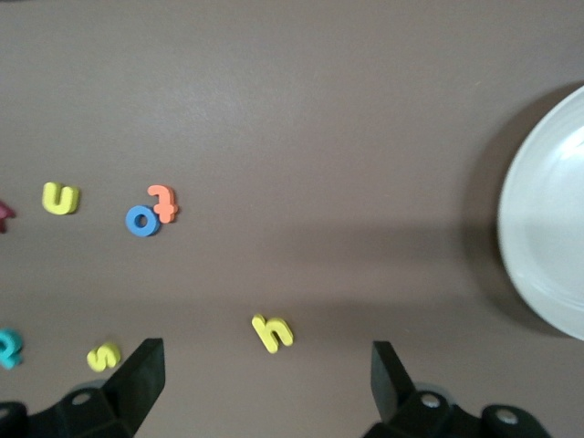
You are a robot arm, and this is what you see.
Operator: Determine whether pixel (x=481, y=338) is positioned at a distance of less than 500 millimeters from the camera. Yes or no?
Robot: yes
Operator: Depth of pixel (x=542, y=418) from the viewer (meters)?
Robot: 0.292 meters
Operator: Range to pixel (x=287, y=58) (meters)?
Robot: 0.265 meters
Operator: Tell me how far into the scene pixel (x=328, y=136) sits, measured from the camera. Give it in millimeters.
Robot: 271 millimeters
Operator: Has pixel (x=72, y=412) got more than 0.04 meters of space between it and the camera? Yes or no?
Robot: yes
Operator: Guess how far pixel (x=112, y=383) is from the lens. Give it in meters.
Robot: 0.114 meters
